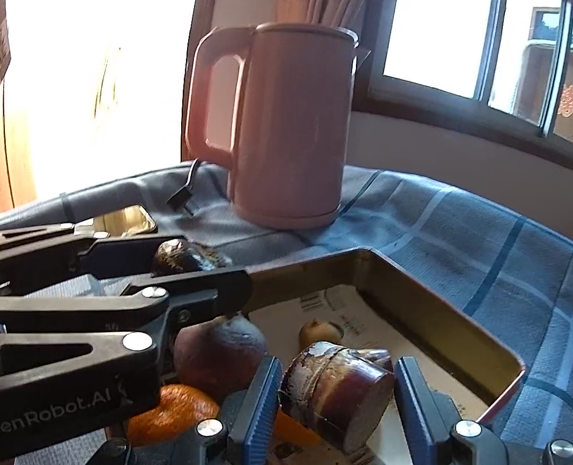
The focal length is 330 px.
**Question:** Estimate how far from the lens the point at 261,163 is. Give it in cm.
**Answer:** roughly 35.4cm

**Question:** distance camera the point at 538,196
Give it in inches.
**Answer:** roughly 53.7in

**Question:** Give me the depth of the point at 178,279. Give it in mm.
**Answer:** roughly 106mm

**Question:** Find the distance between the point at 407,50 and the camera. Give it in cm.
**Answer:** roughly 106.8cm

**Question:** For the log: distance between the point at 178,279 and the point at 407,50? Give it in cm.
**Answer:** roughly 129.5cm

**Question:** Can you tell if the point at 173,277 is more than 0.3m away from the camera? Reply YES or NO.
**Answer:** NO

